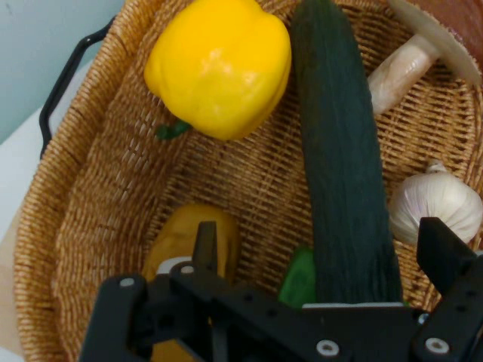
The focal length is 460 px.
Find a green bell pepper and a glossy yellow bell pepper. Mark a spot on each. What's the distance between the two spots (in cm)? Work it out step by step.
Green bell pepper: pixel (300, 277), depth ≈ 22.5 cm
Glossy yellow bell pepper: pixel (221, 65), depth ≈ 23.9 cm
Gap in the image plane ≈ 11.5 cm
Depth gap = 23.9 − 22.5 = 1.4 cm
Straight-line distance = √(gap in the image plane² + depth gap²) = √(11.5² + 1.4²) = 11.6 cm
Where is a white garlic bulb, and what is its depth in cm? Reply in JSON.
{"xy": [435, 205], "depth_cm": 24.3}
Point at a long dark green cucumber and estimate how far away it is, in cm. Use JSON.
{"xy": [340, 173], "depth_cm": 21.5}
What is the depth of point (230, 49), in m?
0.24
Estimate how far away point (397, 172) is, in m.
0.30
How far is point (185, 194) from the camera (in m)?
0.30
